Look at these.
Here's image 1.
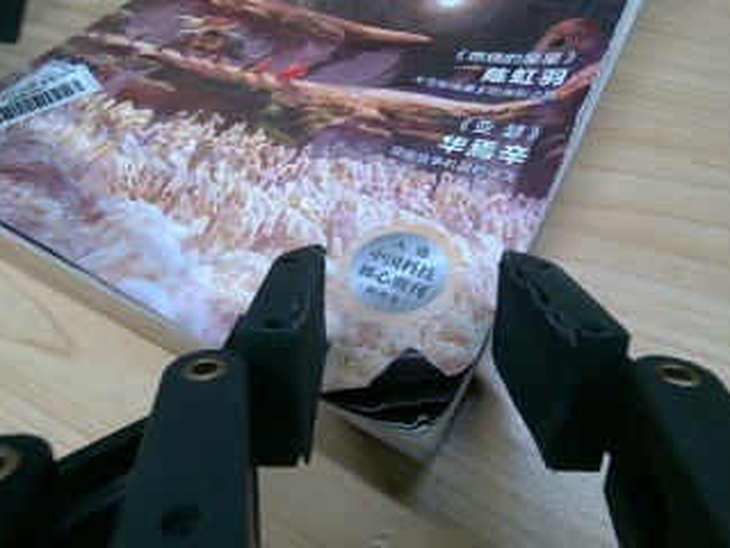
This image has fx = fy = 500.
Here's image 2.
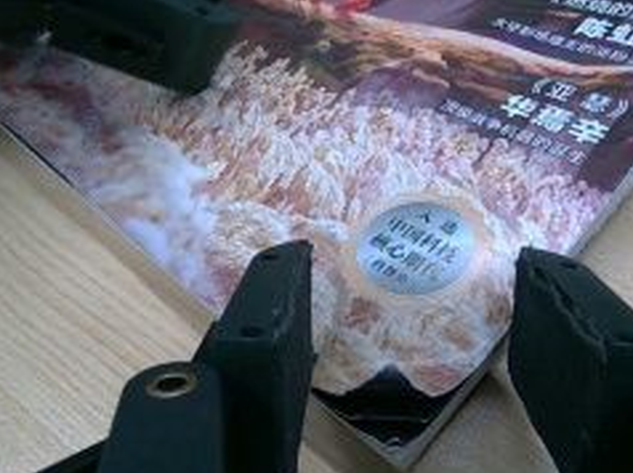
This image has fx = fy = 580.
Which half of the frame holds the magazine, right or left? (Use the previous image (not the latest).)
left
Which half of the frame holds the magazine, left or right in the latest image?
right
